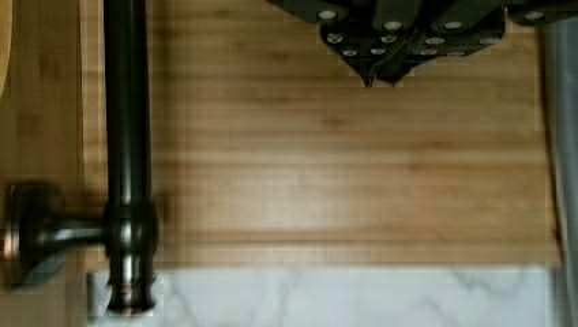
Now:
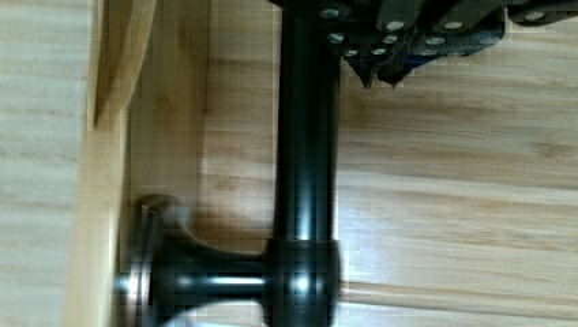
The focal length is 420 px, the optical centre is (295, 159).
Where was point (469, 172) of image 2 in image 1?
[280, 144]
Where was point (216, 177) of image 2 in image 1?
[92, 165]
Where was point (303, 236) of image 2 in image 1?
[126, 201]
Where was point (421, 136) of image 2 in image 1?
[245, 122]
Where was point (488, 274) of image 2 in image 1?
[297, 214]
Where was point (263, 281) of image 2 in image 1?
[102, 233]
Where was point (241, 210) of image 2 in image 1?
hidden
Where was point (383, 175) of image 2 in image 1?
[219, 152]
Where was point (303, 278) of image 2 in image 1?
[127, 229]
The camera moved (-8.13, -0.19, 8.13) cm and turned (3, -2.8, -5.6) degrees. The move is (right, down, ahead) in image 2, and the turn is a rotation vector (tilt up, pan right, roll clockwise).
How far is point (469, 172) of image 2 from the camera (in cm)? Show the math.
Same point in image 1: (280, 144)
Lens distortion: small
With the camera's turn undone = (280, 144) rotated by (-3, 2.8, 5.6) degrees = (301, 166)
Disparity in x = 301 - 469 = -168 px
Pixels from centre = 301 - 295 = 6 px
Depth = (focal length · move right - pixels from centre · move ahead) / disparity = (420 · (-8.13) - 6 · 8.13) / (-168) = (-3414.6 - 48.78) / (-168) = -3463.38 / (-168) = 20.6 cm
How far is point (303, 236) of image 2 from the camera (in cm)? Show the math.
Same point in image 1: (126, 201)
Lens distortion: small
With the camera's turn undone = (126, 201) rotated by (-3, 2.8, 5.6) degrees = (144, 207)
Disparity in x = 144 - 303 = -159 px
Pixels from centre = 144 - 295 = -151 px
Depth = (focal length · move right - pixels from centre · move ahead) / disparity = (420 · (-8.13) - (-151) · 8.13) / (-159) = (-3414.6 - (-1227.63)) / (-159) = -2186.97 / (-159) = 13.8 cm
